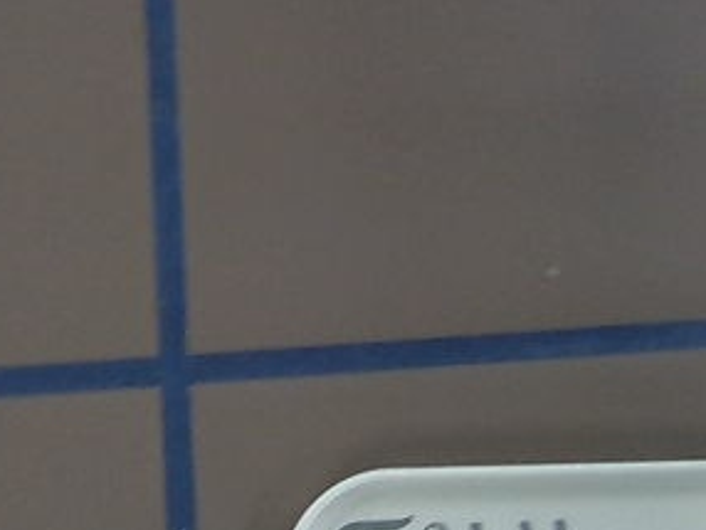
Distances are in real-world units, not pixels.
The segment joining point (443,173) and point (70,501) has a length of 164 millimeters.
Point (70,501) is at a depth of 365 millimeters.
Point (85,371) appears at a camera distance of 368 millimeters.
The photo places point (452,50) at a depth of 392 millimeters.
